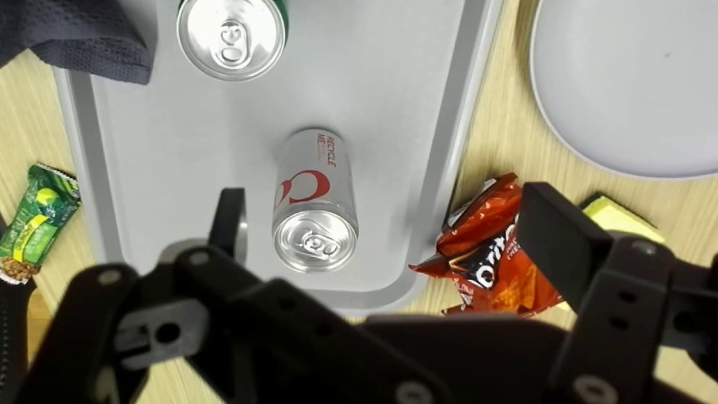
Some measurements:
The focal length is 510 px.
### Turn the image a quarter turn counterclockwise. Which of the green Sprite can at pixel [234, 7] or the silver Coke can at pixel [317, 203] would then be further left?
The green Sprite can.

### Which side edge of the image, right or left, would the grey tray at pixel [171, 133] reach first if pushed sideways along the shortest route out?
Left.

### If the image were displayed upside down on a monitor, which of the green Sprite can at pixel [234, 7] or the silver Coke can at pixel [317, 203] would a viewer see further down the screen?
The green Sprite can.

